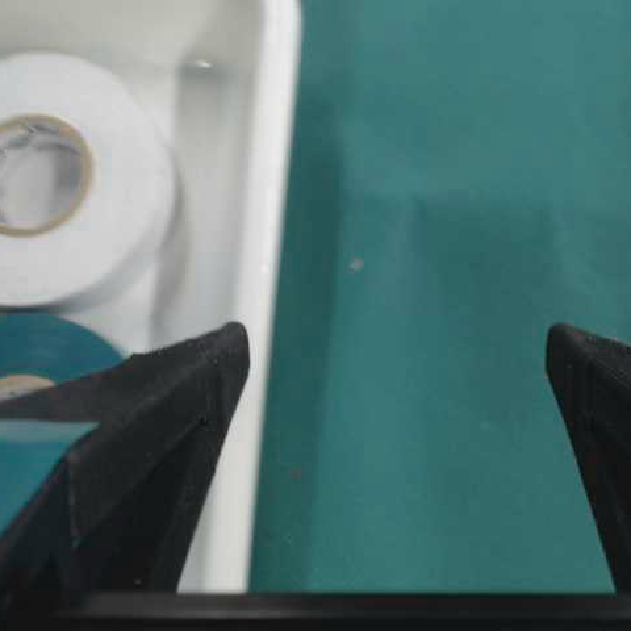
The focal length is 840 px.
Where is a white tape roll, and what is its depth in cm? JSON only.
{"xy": [71, 178], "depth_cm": 24.7}
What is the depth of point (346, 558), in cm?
24.3
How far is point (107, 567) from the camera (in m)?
0.126
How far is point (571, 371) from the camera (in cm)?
14.7
